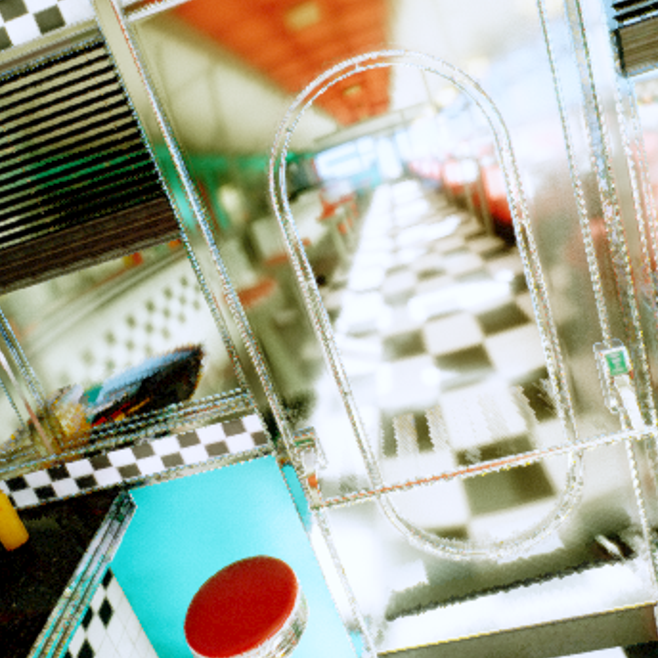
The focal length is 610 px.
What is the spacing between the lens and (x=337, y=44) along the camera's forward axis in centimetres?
157

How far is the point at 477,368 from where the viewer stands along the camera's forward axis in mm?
1961

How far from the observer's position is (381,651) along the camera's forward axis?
2416 mm

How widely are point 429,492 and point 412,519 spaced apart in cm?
13

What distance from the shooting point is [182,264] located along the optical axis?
74.4 inches

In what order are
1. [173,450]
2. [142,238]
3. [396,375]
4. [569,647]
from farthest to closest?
[569,647], [173,450], [396,375], [142,238]

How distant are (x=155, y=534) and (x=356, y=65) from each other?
175 centimetres

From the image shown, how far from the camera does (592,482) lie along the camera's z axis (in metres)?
2.08

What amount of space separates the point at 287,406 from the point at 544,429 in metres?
0.83

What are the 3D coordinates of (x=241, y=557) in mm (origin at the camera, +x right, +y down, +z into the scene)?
(-322, 823, 2296)

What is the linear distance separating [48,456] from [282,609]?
3.18ft

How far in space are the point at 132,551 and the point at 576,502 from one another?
5.17 ft

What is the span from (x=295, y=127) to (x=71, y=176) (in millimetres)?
701

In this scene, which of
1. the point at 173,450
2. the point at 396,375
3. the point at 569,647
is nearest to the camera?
the point at 396,375

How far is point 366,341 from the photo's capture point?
1.94 metres

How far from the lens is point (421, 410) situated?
203 cm

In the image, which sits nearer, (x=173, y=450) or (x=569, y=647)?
(x=173, y=450)

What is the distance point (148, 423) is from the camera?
2099 mm

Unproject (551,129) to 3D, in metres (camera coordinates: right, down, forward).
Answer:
(0.60, -0.54, 1.63)

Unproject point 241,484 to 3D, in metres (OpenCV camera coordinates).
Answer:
(-0.31, 0.53, 2.17)

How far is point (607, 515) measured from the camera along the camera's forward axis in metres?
2.13

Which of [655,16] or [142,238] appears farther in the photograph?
[142,238]

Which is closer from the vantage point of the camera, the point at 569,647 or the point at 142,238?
the point at 142,238
